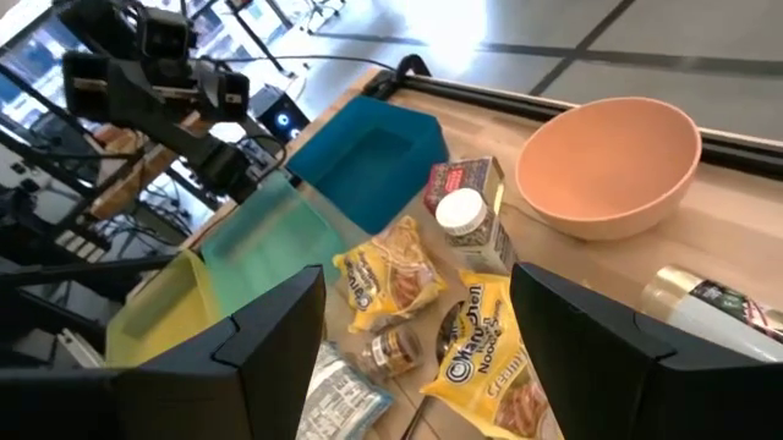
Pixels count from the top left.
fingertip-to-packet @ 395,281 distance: 12.7 inches.
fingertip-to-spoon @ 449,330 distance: 11.3 inches.
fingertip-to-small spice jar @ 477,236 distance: 10.1 inches.
